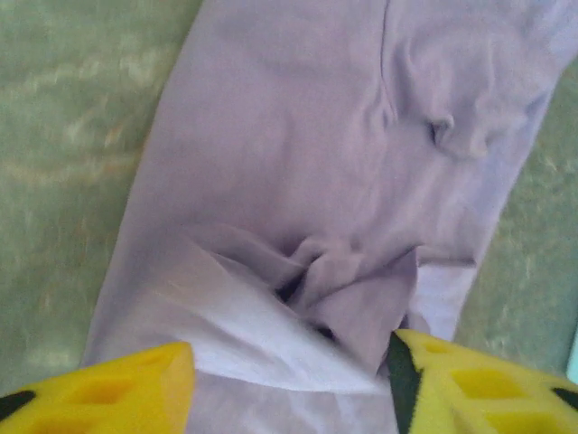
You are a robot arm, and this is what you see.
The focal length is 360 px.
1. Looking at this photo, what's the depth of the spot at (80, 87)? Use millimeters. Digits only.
140
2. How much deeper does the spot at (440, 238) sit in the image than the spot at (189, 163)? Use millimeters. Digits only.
79
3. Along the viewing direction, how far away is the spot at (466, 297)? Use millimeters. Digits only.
267
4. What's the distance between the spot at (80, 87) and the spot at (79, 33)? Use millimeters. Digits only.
20
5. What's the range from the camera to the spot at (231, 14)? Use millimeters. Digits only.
154
